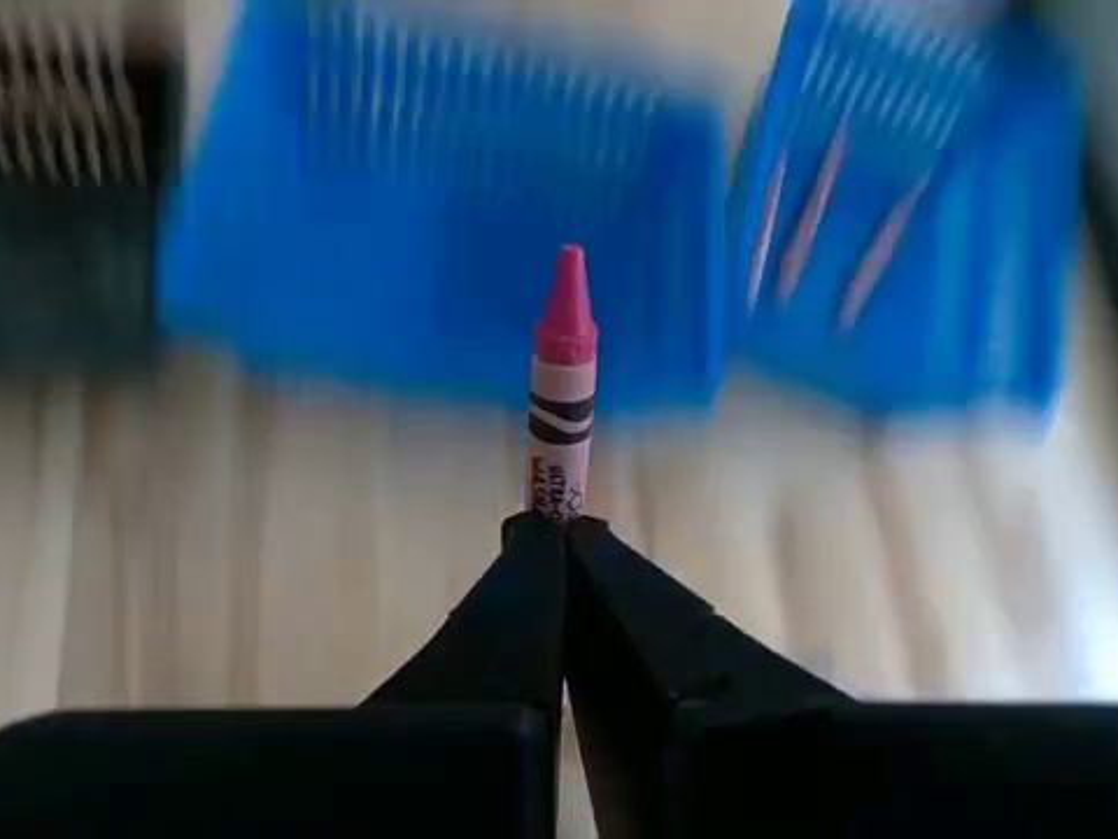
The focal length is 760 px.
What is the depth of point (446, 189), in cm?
27.8
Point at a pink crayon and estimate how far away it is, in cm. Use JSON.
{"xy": [562, 395], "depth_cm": 9.5}
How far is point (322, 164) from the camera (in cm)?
26.9
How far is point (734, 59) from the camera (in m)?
0.35
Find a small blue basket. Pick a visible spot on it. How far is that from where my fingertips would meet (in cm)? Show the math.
Where the fingertips would meet: pixel (570, 547), depth ≈ 10.9 cm
Small blue basket: pixel (432, 143), depth ≈ 26.2 cm
Forward = object depth − fingertip depth = 26.2 − 10.9 = 15.3 cm
Right of the fingertips ≈ -3.3 cm
Down from the fingertips ≈ -11.4 cm
Total distance = √(forward² + right² + down²) = √(15.3² + (-3.3)² + (-11.4)²) = 19.4 cm
